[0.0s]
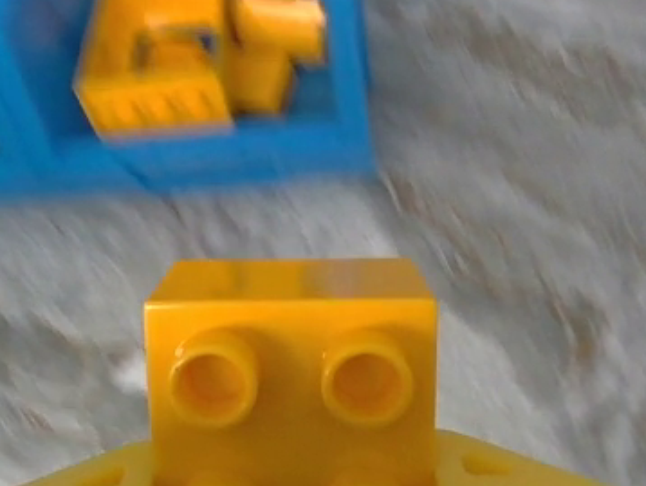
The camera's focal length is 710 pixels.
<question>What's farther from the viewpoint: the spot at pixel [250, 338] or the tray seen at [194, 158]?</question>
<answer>The tray seen at [194, 158] is further.</answer>
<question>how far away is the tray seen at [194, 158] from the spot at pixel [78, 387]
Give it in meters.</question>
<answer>Estimated: 0.125 m.</answer>
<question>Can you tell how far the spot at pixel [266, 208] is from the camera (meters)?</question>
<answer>Estimated at 0.350 m.</answer>
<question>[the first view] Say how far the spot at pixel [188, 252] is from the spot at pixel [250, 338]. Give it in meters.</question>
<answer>It's about 0.277 m.</answer>
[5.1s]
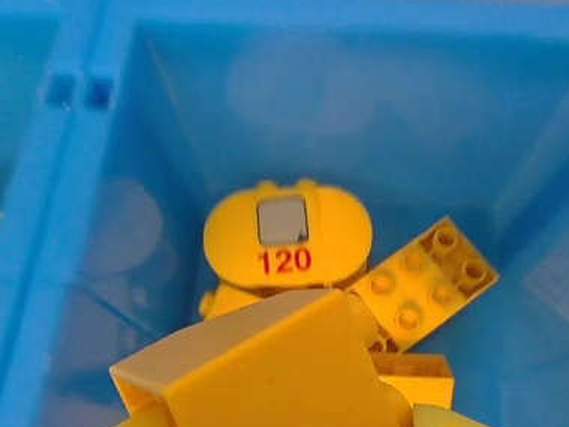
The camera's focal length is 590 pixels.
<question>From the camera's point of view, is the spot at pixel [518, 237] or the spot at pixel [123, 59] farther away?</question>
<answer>The spot at pixel [518, 237] is more distant.</answer>
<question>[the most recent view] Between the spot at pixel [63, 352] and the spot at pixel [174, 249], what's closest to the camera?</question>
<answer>The nearer one is the spot at pixel [63, 352].</answer>
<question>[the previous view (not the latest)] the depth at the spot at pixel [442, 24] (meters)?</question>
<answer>The spot at pixel [442, 24] sits about 0.371 m away.</answer>
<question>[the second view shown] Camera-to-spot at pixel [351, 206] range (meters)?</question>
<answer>Maybe 0.223 m.</answer>
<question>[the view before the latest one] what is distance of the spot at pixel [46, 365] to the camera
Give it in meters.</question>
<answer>I'd say 0.338 m.</answer>
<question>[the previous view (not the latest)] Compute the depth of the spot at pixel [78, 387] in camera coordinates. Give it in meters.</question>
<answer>The depth is 0.332 m.</answer>
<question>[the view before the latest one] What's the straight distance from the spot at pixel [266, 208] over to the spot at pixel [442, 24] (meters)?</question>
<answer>approx 0.136 m</answer>
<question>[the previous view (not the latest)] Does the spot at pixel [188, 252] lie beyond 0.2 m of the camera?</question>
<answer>yes</answer>
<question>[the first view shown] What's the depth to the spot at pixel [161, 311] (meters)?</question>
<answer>Looks like 0.077 m.</answer>
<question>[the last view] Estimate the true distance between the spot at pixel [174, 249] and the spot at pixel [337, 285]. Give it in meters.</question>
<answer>roughly 0.061 m</answer>
